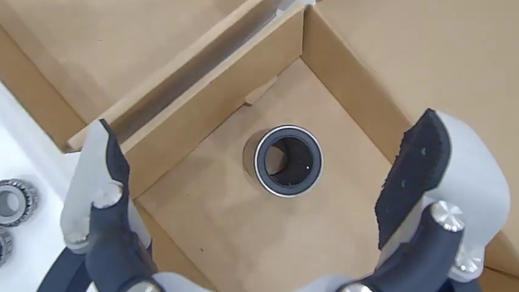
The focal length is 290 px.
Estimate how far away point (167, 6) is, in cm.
26.9
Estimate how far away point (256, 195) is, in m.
0.264
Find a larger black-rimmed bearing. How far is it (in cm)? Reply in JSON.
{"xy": [281, 156], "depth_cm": 27.0}
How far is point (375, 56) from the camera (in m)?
0.216
